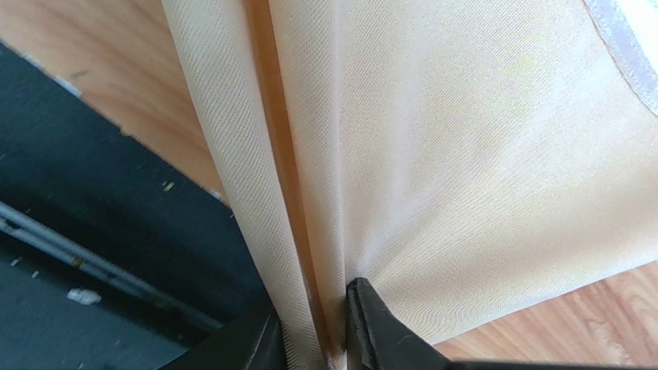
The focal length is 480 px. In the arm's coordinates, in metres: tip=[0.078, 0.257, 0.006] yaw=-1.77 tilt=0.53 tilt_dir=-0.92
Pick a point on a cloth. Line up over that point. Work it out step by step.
Cloth: at (456, 159)
Spot straight below the gripper: (313, 290)
Offset right in the image ≈ 0.046 m
Offset up in the image ≈ 0.037 m
Image right, in the arm's axes = (cos(yaw), sin(yaw)) = (cos(-1.77), sin(-1.77)) = (-0.198, -0.980)
Image up, in the arm's axes = (-sin(yaw), cos(yaw)) = (0.980, -0.198)
Move = offset right × image right + offset up × image up = 0.046 × (-0.198, -0.980) + 0.037 × (0.980, -0.198) = (0.027, -0.052) m
Target = tip + move = (0.078, 0.257) + (0.027, -0.052) = (0.105, 0.205) m
Distance to move = √(0.027² + (-0.052)²) = 0.059 m
Already lined up (within 0.02 m)? 0.059 ≥ 0.02, so no
